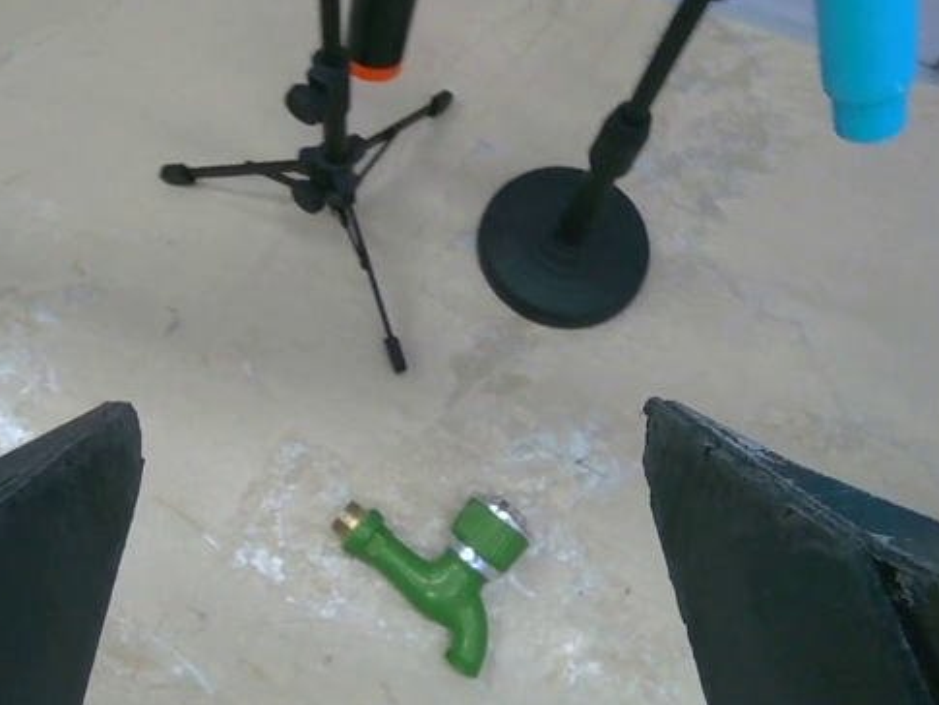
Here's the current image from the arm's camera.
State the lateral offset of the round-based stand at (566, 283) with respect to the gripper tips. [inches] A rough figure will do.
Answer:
My estimate is 4 inches right.
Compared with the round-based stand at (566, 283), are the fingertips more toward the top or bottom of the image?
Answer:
The fingertips are closer to the bottom edge than the round-based stand at (566, 283).
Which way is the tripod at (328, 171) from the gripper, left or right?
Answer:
Left, as far as I can tell.
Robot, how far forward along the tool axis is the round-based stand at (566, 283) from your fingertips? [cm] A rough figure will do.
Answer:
27 centimeters or so.
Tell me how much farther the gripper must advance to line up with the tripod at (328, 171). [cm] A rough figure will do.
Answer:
Roughly 29 centimeters ahead of the tips.
